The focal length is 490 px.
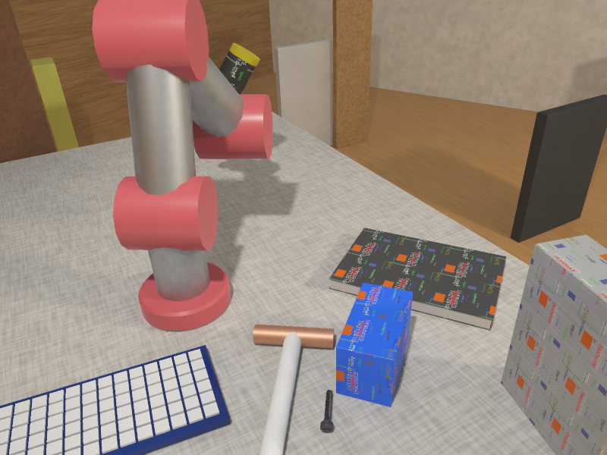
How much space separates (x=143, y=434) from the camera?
1.813 feet

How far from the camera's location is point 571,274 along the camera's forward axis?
18.32 inches

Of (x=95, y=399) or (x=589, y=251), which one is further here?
(x=95, y=399)

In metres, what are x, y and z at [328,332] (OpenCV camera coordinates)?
(0.033, 0.142, 0.669)

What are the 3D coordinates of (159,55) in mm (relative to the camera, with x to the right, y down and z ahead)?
(-174, -208, 596)

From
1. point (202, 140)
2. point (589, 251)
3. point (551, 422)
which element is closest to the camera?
point (589, 251)

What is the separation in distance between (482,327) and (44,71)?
92.77 inches

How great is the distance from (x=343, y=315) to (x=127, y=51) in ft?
1.51

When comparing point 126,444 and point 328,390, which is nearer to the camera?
point 126,444

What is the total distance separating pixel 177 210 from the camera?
639 mm

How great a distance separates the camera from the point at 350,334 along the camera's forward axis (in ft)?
1.94

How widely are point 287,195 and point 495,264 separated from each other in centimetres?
46.2

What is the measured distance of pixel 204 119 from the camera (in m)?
0.73

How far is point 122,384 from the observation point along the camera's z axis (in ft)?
2.02

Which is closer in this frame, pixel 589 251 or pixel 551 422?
pixel 589 251

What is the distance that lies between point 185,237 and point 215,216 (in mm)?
82

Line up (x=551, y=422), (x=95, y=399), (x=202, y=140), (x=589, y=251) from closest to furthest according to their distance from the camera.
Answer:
1. (x=589, y=251)
2. (x=551, y=422)
3. (x=95, y=399)
4. (x=202, y=140)

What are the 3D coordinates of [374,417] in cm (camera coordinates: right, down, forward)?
(8.4, 22.4, 58.2)

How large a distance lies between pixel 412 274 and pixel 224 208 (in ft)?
1.44

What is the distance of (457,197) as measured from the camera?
2.56 metres

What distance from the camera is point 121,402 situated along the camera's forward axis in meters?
0.59

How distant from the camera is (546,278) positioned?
1.645 feet

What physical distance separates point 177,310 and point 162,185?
0.18 m
